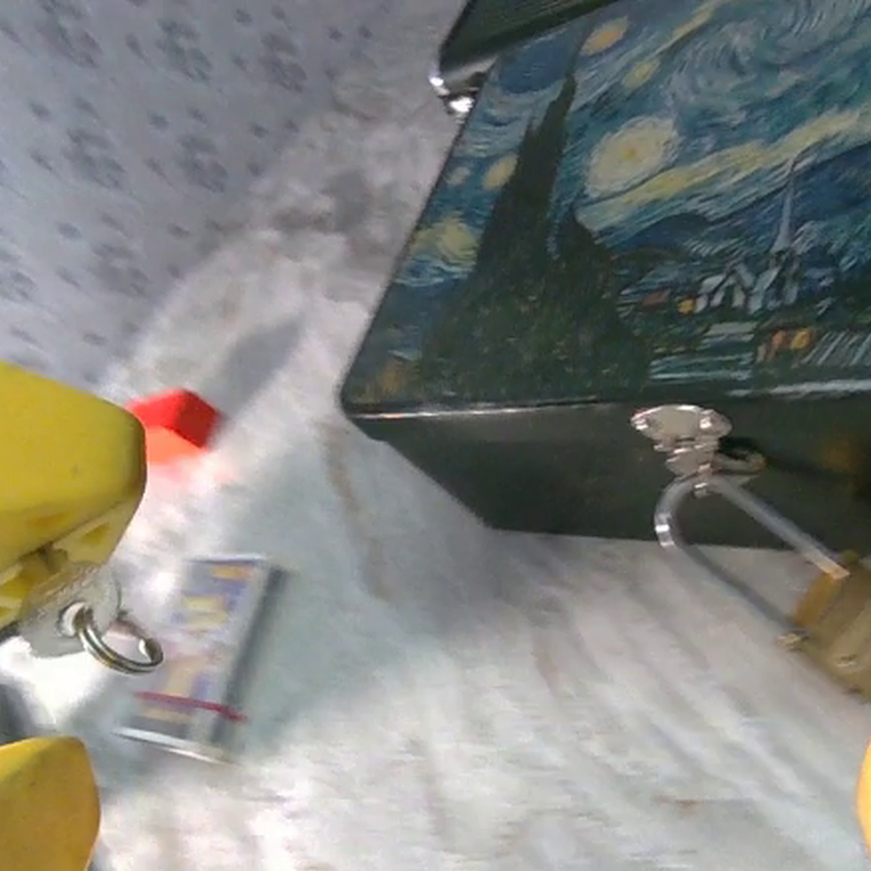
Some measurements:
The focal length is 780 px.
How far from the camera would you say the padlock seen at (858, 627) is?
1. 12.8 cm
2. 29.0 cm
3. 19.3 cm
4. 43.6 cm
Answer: 3.
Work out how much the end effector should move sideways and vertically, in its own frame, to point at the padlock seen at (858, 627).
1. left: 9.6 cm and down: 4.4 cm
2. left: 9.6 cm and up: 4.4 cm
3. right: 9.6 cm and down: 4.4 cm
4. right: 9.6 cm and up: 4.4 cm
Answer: 3.
